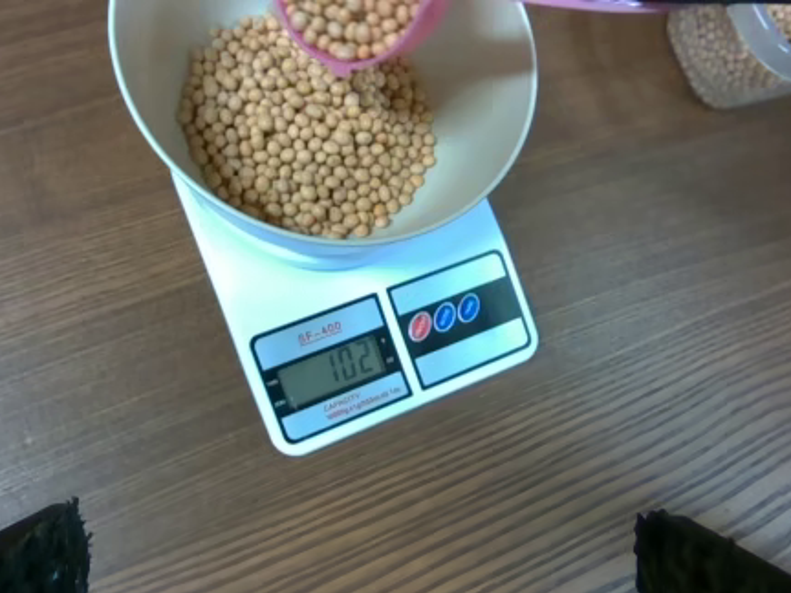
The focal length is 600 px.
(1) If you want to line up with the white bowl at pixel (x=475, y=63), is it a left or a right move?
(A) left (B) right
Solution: B
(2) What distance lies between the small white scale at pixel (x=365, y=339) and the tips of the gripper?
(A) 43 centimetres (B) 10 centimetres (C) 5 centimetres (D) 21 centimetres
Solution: D
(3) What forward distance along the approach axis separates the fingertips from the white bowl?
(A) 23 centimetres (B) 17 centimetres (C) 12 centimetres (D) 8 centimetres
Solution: A
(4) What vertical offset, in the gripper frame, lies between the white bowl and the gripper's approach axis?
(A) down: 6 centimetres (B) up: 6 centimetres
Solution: B
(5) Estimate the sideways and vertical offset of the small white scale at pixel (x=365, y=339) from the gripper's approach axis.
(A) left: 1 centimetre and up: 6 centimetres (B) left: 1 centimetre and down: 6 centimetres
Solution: B
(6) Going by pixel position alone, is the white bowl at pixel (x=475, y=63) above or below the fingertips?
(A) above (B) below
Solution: A
